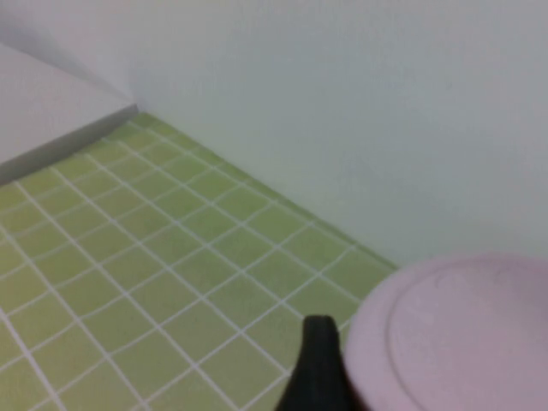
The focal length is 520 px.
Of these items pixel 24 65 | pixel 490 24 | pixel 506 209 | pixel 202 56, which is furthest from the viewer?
pixel 24 65

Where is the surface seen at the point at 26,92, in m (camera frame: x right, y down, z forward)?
(-0.330, -0.164, 0.716)

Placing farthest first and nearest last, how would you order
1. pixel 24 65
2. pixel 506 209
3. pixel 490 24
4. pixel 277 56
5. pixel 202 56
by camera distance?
pixel 24 65 → pixel 202 56 → pixel 277 56 → pixel 506 209 → pixel 490 24

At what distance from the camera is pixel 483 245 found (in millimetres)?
338

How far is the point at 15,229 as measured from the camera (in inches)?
19.83

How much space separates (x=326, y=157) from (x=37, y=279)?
0.264 meters

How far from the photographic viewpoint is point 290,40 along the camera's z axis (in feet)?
1.224

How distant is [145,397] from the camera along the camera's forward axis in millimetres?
341

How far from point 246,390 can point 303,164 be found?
0.641ft

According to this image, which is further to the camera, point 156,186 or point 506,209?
point 156,186

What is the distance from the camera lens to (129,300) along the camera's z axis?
0.413 metres

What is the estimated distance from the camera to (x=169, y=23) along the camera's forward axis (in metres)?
0.488

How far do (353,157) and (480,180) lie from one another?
103mm

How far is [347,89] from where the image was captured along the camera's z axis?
14.07 inches

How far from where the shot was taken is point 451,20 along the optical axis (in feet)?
0.890

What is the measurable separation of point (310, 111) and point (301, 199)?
101 millimetres

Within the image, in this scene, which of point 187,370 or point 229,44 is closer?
point 187,370

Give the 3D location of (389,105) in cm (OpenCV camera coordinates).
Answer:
(7.9, -6.9, 33.6)

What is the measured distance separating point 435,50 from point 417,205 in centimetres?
11.4

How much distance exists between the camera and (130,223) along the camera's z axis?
49.3cm

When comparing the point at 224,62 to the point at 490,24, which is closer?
the point at 490,24

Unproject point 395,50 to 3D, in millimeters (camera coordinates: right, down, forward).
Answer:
(76, -96, 309)

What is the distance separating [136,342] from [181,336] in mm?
33
